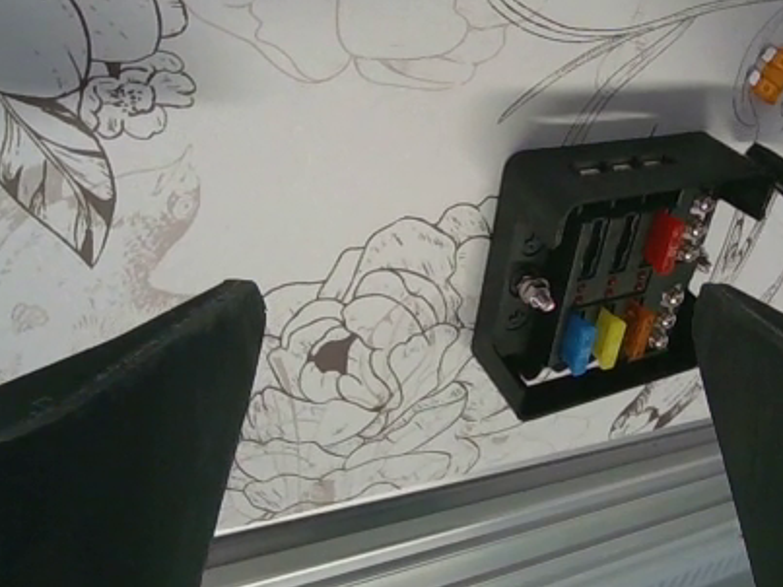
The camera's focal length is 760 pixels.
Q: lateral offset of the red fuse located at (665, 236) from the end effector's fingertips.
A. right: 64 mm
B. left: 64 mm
A
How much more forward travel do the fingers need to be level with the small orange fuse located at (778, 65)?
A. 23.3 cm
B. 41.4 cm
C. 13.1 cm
C
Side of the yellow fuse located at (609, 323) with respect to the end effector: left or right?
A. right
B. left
A
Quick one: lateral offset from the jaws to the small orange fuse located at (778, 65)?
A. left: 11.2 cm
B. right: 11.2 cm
B
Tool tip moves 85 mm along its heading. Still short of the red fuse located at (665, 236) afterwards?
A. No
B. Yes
A
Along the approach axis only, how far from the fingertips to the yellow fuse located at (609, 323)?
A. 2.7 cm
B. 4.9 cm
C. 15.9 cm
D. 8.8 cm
B
